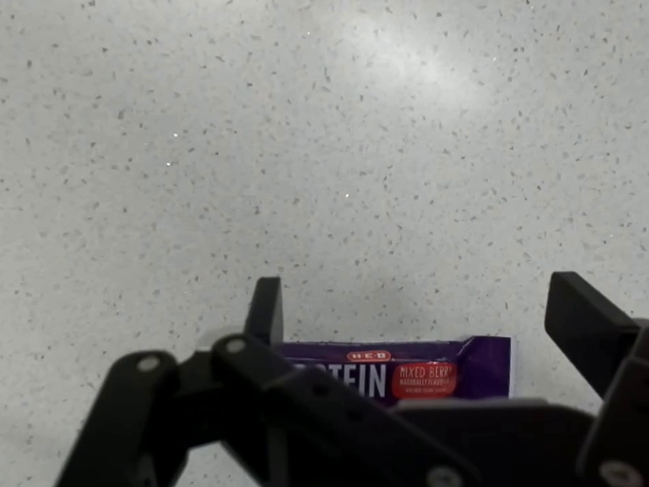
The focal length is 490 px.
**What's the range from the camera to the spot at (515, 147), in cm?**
25.4 centimeters

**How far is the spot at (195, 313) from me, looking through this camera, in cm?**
25.7 centimeters

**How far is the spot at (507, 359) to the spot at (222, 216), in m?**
0.164 meters

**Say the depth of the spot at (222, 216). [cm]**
25.0 centimeters

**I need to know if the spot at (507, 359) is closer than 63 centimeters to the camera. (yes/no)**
Yes

